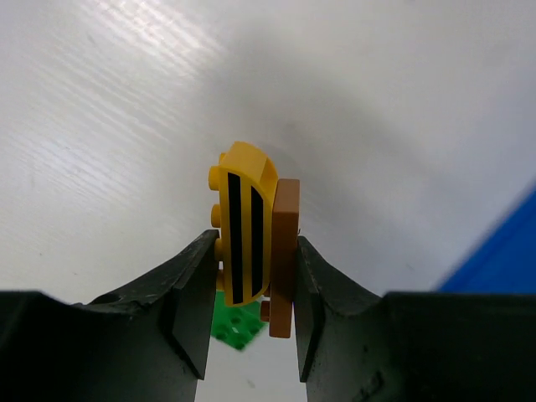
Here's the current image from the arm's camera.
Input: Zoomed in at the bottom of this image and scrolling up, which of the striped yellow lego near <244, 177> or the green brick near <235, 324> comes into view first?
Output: The green brick.
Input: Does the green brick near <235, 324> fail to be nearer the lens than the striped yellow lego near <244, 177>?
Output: Yes.
